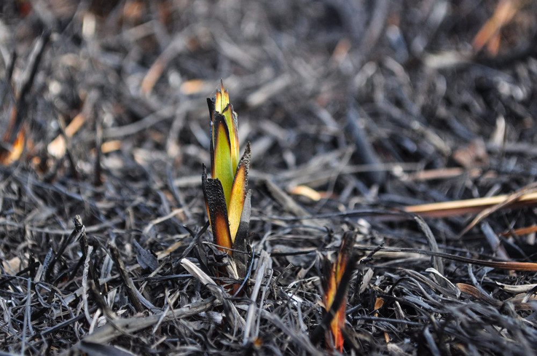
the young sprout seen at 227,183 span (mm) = 97
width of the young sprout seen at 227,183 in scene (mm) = 21
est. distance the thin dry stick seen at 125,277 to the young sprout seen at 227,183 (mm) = 69
